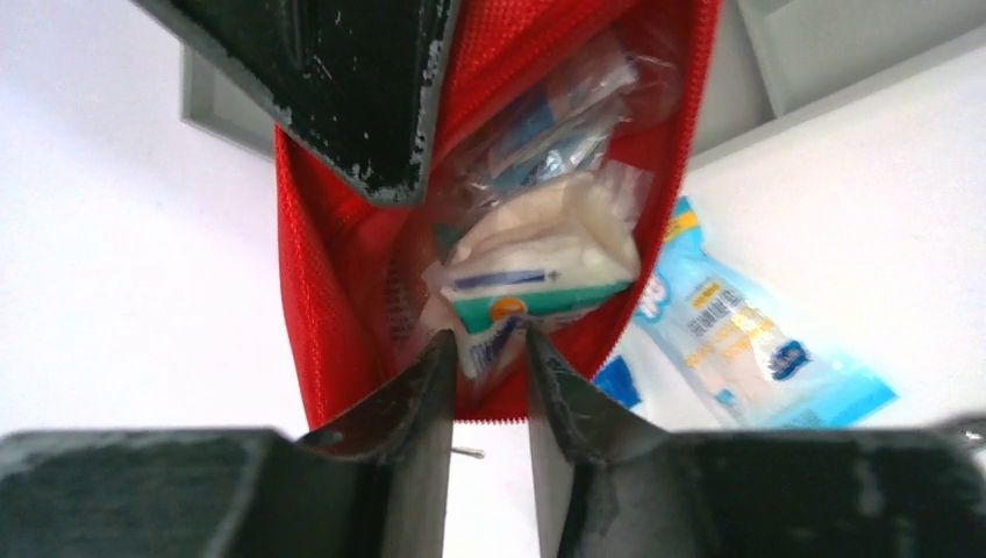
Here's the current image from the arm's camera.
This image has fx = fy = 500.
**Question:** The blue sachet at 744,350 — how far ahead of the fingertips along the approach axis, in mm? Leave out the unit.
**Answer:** 74

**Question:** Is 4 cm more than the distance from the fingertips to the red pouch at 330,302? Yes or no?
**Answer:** No.

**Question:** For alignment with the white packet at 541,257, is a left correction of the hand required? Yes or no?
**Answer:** No.

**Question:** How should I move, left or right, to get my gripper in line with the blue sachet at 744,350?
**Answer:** right

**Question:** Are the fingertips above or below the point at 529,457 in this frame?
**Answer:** Above.

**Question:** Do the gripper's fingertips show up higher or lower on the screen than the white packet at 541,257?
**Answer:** Lower.

